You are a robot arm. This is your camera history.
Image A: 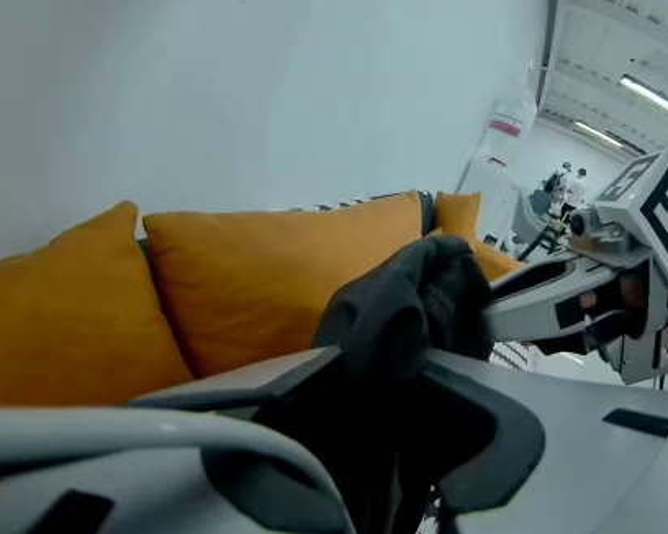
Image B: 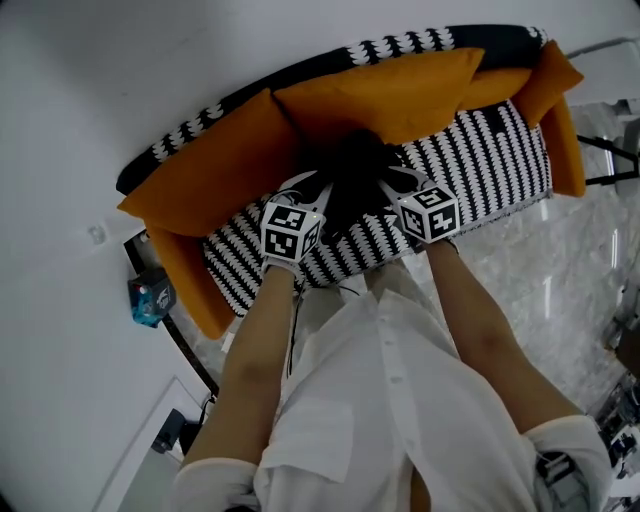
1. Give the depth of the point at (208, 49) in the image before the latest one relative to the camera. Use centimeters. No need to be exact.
Somewhere near 20 cm.
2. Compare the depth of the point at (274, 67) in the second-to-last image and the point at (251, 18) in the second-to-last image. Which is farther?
That's the point at (274, 67) in the second-to-last image.
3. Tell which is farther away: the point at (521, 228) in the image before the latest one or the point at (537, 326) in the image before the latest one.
The point at (521, 228) in the image before the latest one, it's more distant.
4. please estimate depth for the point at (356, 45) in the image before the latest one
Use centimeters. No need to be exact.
It's 32 cm away.
